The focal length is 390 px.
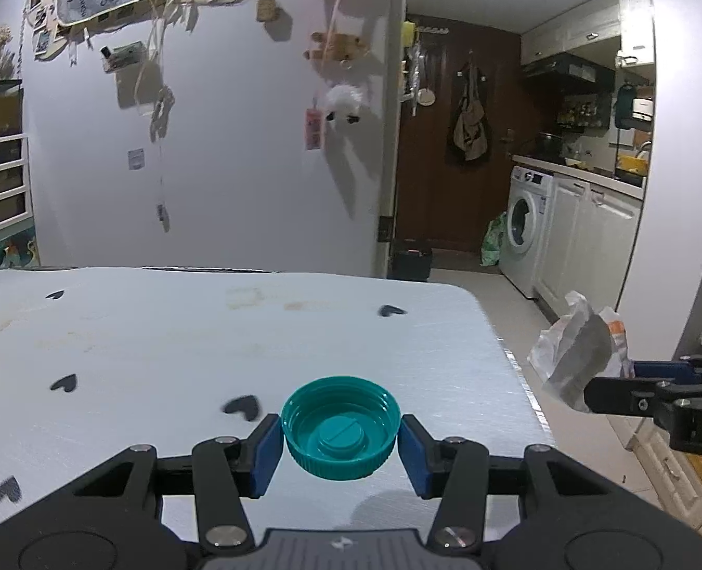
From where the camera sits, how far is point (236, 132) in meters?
0.890

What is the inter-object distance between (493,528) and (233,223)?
3.115ft

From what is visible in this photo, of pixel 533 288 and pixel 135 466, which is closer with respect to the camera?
pixel 135 466

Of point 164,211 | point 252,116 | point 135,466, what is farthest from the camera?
point 164,211

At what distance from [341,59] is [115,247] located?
2.685 feet

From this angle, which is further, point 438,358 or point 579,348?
point 438,358

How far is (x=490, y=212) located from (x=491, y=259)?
0.390 m

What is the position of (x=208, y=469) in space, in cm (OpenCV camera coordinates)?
(-3.5, 4.4, 8.2)

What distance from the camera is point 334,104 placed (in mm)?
807

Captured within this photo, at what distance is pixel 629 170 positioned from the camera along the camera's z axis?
4.271ft

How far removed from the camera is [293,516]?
16.6 centimetres

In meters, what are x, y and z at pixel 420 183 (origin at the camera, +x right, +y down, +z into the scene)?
(0.536, -0.792, 2.896)

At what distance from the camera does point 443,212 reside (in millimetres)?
2985

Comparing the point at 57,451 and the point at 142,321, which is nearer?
the point at 57,451

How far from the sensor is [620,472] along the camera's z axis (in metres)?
1.010

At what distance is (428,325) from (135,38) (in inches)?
41.74

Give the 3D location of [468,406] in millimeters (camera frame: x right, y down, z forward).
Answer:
(83, 83, 254)

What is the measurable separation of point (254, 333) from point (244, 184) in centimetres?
69.8

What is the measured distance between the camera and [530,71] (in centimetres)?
234.1

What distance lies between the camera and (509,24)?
2.254m

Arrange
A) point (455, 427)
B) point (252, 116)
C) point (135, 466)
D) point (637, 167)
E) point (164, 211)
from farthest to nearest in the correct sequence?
point (637, 167), point (164, 211), point (252, 116), point (455, 427), point (135, 466)

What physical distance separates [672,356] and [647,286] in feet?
0.995

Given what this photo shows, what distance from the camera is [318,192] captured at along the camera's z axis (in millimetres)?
944
